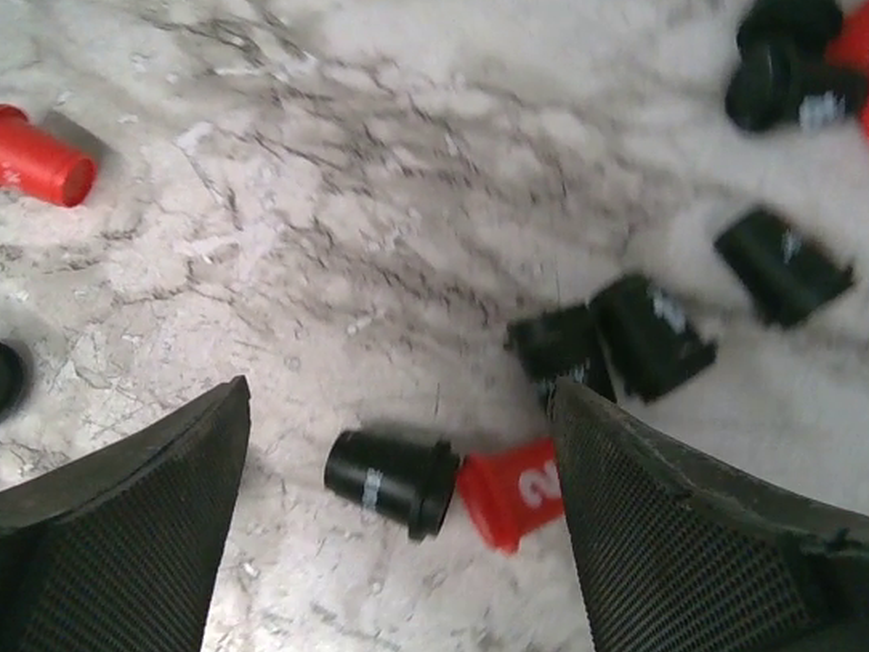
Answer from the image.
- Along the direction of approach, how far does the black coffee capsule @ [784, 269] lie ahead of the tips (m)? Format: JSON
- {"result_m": 0.074}
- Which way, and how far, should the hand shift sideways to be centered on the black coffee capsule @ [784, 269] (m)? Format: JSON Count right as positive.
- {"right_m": 0.138}
